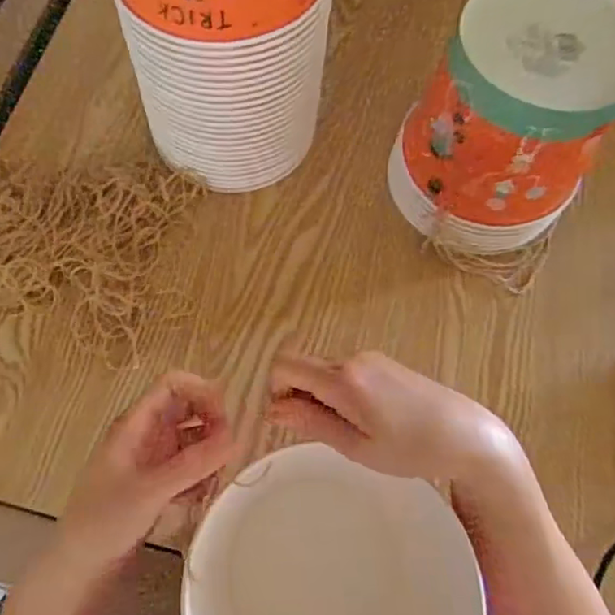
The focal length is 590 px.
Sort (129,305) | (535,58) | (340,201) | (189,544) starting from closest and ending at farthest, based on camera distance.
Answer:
(189,544)
(535,58)
(129,305)
(340,201)

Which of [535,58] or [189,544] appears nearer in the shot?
[189,544]

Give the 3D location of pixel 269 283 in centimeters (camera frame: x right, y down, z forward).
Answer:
(-3.7, -2.2, 54.4)

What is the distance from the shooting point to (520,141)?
429mm

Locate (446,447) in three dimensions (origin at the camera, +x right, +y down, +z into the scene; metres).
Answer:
(0.072, 0.073, 0.319)

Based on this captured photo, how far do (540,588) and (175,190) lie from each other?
1.384ft

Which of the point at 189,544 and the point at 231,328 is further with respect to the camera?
the point at 231,328

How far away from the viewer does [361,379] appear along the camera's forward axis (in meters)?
0.319

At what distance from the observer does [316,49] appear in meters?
0.483

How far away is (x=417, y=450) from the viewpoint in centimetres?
31.6

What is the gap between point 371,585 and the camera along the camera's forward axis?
439 mm

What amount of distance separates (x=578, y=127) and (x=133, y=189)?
36.9 cm

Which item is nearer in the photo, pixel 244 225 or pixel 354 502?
pixel 354 502

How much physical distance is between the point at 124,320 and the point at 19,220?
0.133m

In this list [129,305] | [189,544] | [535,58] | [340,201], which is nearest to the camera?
[189,544]

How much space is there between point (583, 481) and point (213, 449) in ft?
1.072

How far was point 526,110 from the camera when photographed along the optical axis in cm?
40.9

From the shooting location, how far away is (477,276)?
54.9cm

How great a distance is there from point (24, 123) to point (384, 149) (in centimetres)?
37.0

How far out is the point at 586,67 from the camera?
16.94 inches

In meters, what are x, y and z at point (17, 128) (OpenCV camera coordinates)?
(-0.296, -0.182, 0.573)

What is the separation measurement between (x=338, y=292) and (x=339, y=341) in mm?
48

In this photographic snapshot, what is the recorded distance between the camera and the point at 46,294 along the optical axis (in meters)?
0.507
